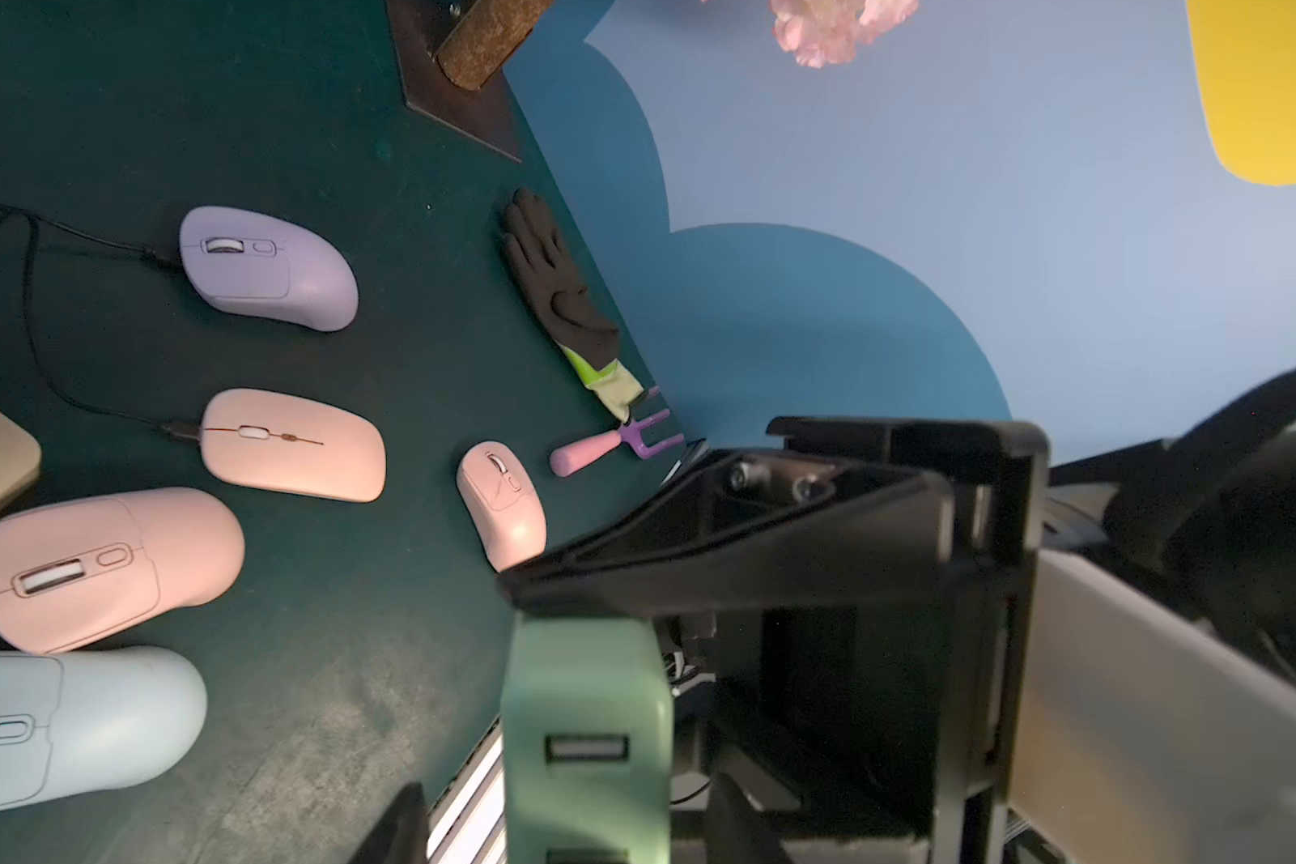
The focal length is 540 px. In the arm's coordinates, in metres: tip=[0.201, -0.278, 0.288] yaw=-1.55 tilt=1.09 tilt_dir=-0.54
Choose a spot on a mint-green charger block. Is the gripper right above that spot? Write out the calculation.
Mint-green charger block: at (587, 708)
Spot straight below the gripper: (568, 784)
Error right in the image: about -0.010 m (measured in the arm's xy plane; from this camera angle, the point appears right of the landing spot)
Error up in the image: about 0.011 m
Image right, in the arm's axes = (cos(yaw), sin(yaw)) = (cos(-1.55), sin(-1.55)) = (0.021, -1.000)
Image up, in the arm's axes = (-sin(yaw), cos(yaw)) = (1.000, 0.021)
Move = error right * image right + error up * image up = -0.010 * (0.021, -1.000) + 0.011 * (1.000, 0.021) = (0.011, 0.010) m
Goal = tip + move = (0.201, -0.278) + (0.011, 0.010) = (0.212, -0.268) m
Distance to move = sqrt(0.011^2 + 0.010^2) = 0.015 m
Lined up (within 0.02 m)? 0.015 < 0.02, so yes
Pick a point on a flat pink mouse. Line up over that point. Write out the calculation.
Flat pink mouse: at (297, 446)
Spot straight below the gripper: (568, 784)
Error right in the image: about 0.023 m (measured in the arm's xy plane; from this camera angle, the point appears left of the landing spot)
Error up in the image: about 0.148 m
Image right, in the arm's axes = (cos(yaw), sin(yaw)) = (cos(-1.55), sin(-1.55)) = (0.021, -1.000)
Image up, in the arm's axes = (-sin(yaw), cos(yaw)) = (1.000, 0.021)
Move = error right * image right + error up * image up = 0.023 * (0.021, -1.000) + 0.148 * (1.000, 0.021) = (0.148, -0.020) m
Goal = tip + move = (0.201, -0.278) + (0.148, -0.020) = (0.349, -0.298) m
Distance to move = sqrt(0.148^2 + (-0.020)^2) = 0.149 m
Already lined up (within 0.02 m)? 0.149 >= 0.02, so no
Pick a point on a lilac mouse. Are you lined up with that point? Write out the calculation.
Lilac mouse: at (271, 270)
Spot straight below the gripper: (568, 784)
Error right in the image: about -0.013 m
Error up in the image: about 0.242 m
Image right, in the arm's axes = (cos(yaw), sin(yaw)) = (cos(-1.55), sin(-1.55)) = (0.021, -1.000)
Image up, in the arm's axes = (-sin(yaw), cos(yaw)) = (1.000, 0.021)
Move = error right * image right + error up * image up = -0.013 * (0.021, -1.000) + 0.242 * (1.000, 0.021) = (0.242, 0.018) m
Goal = tip + move = (0.201, -0.278) + (0.242, 0.018) = (0.443, -0.260) m
Distance to move = sqrt(0.242^2 + 0.018^2) = 0.243 m
Lined up (within 0.02 m)? 0.243 >= 0.02, so no
